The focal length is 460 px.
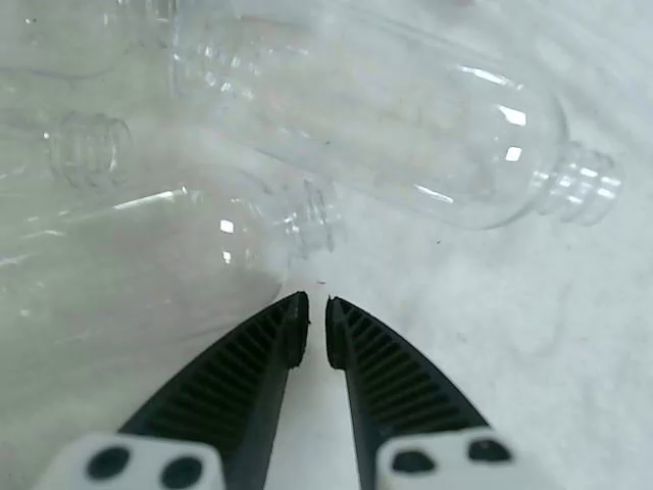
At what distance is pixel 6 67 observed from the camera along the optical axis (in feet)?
0.498

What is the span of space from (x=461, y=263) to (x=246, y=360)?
0.095 m

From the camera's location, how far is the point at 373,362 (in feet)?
0.343

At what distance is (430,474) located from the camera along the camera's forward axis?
0.234 feet

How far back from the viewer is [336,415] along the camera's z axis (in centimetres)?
15.3

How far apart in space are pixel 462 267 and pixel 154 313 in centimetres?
10.9

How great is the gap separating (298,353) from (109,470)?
6.0 centimetres

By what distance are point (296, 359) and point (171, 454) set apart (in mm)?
55

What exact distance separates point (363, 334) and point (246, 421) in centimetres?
3.7

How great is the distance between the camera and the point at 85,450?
0.244 feet

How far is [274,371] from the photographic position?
108 millimetres

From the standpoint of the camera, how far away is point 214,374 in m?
0.101

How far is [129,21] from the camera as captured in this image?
0.514ft

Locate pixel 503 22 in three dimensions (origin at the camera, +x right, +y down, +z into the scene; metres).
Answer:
(0.064, -0.084, 0.175)

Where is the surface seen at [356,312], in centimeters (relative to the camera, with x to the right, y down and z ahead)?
(0.6, 1.9, 12.6)

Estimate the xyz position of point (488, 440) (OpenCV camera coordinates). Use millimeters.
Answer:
(25, 33, 77)

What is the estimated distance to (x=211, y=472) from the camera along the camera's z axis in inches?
2.81
